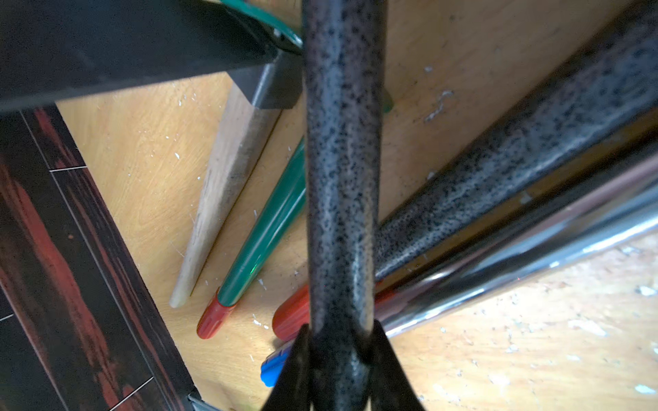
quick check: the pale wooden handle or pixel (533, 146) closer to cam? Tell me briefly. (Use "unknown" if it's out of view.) That's pixel (533, 146).
